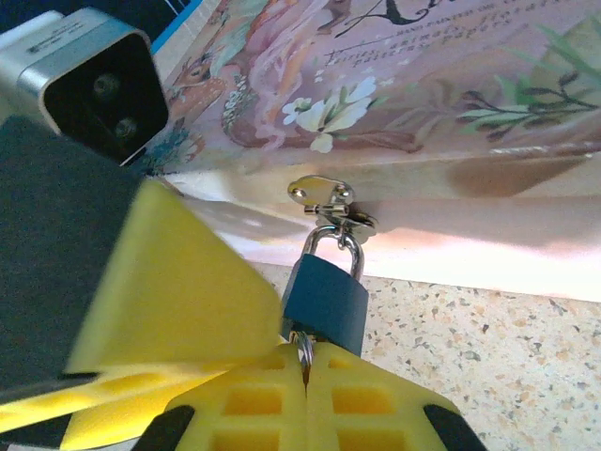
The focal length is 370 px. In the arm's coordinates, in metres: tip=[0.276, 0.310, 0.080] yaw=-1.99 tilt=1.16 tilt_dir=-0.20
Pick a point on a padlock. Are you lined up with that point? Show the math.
Padlock: pixel (324, 296)
Where the gripper would land if lowered straight down: (307, 365)
Gap right in the picture ≈ 0.007 m
Gap up in the picture ≈ 0.015 m
Picture right, in the arm's axes = (cos(yaw), sin(yaw)) = (cos(-1.99), sin(-1.99)) = (-0.407, -0.913)
Picture up, in the arm's axes = (-sin(yaw), cos(yaw)) = (0.913, -0.407)
Move = gap right × picture right + gap up × picture up = 0.007 × (-0.407, -0.913) + 0.015 × (0.913, -0.407) = (0.011, -0.012) m
New position = tip + move = (0.276, 0.310) + (0.011, -0.012) = (0.287, 0.298) m
Length of the move = √(0.011² + (-0.012)²) = 0.016 m
Lined up (within 0.02 m)? 0.016 < 0.02, so yes
